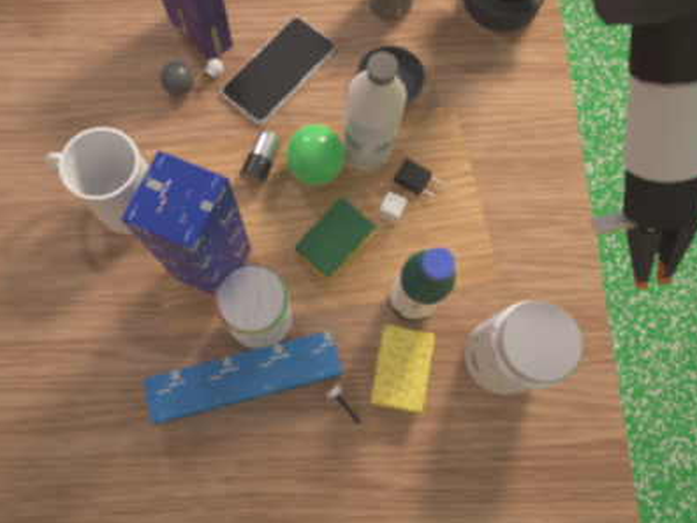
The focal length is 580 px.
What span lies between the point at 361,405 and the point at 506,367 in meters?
0.176

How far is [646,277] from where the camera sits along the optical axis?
0.498m

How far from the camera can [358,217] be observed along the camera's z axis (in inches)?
26.90

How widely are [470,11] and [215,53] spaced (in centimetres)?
34.9

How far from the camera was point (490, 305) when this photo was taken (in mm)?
697

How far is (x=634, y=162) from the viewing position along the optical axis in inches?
16.93

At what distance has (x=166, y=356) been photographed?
656 millimetres

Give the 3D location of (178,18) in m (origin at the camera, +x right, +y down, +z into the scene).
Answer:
(-0.220, -0.313, 0.744)

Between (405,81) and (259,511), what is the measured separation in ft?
1.833

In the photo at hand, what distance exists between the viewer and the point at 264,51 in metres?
0.766

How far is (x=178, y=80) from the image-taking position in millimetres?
713

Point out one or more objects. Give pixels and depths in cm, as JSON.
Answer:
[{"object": "ball", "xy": [176, 80], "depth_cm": 71.3}, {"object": "sponge", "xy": [335, 240], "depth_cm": 67.4}, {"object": "box", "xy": [242, 377], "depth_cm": 61.7}]

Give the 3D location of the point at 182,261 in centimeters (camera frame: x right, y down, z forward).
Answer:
(-16.1, 0.0, 55.0)

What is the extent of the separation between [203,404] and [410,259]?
0.881 ft

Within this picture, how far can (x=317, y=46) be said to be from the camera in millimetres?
773

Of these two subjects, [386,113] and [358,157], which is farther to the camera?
[358,157]
